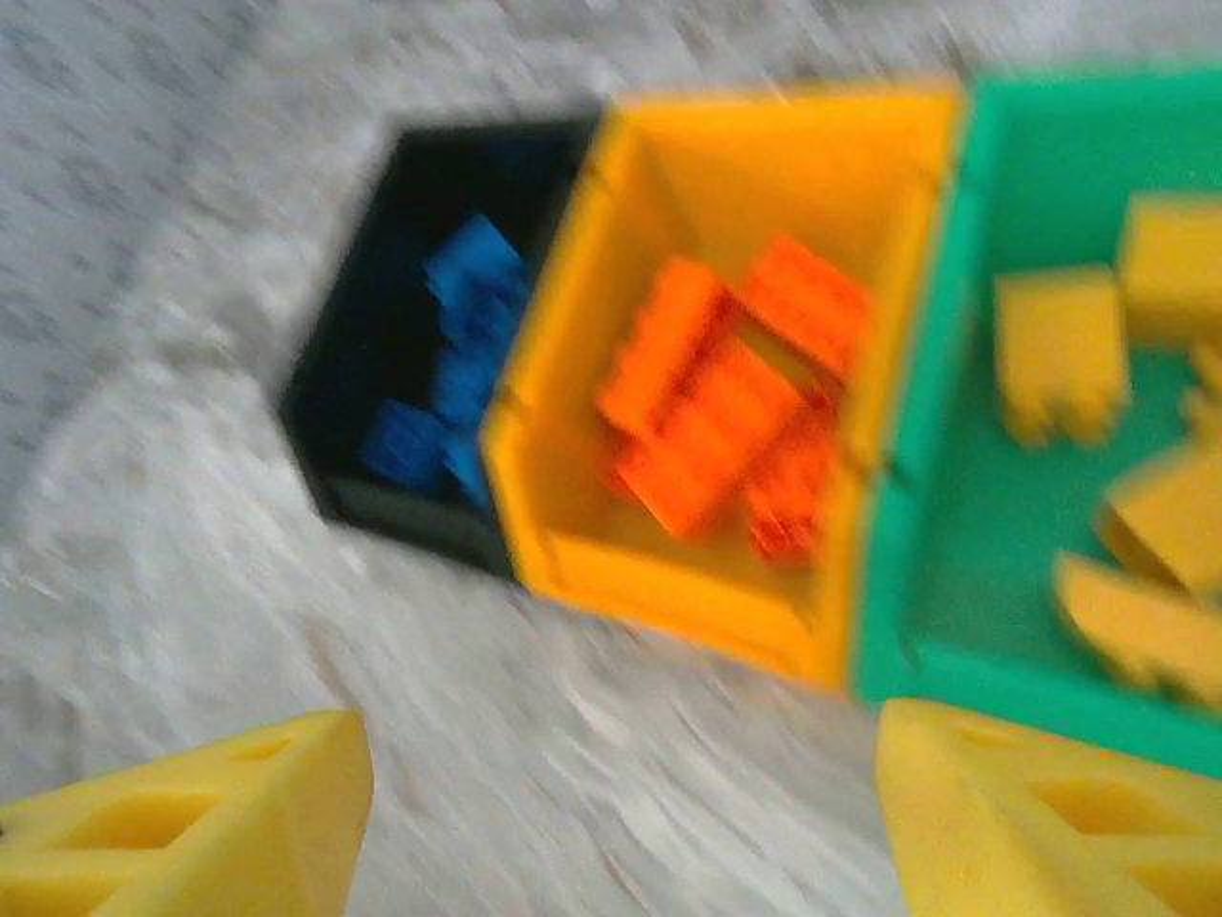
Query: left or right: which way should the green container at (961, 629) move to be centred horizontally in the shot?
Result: left
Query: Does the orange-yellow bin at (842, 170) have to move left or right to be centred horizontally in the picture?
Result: left
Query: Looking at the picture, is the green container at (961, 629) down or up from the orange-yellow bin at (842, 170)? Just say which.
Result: down
